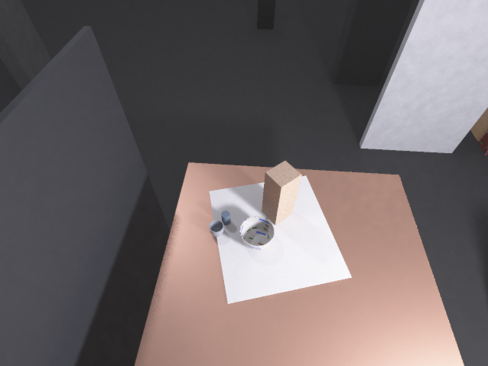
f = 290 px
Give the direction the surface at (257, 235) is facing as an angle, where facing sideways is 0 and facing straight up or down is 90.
90°.
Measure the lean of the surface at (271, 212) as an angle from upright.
0°.
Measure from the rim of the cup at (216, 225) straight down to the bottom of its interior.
3.7 centimetres.
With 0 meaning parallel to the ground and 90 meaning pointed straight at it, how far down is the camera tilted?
51°.
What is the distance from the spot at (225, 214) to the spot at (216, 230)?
6.7 centimetres.
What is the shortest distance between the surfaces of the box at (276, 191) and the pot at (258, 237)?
2.9 centimetres.
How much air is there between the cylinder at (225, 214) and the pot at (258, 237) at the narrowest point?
5.5 centimetres.
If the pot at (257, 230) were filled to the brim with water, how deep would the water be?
5.6 centimetres.
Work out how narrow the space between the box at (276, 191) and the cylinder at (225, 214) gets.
12.1 centimetres.
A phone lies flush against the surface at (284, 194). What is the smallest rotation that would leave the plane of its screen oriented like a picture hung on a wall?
0°.
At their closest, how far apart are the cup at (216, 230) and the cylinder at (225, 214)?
1.1 centimetres.
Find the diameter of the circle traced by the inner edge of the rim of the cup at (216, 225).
4.5 centimetres.
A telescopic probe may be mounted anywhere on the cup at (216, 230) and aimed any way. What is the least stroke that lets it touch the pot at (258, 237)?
5.9 centimetres.
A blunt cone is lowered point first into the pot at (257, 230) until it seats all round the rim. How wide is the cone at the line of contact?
11.0 centimetres.
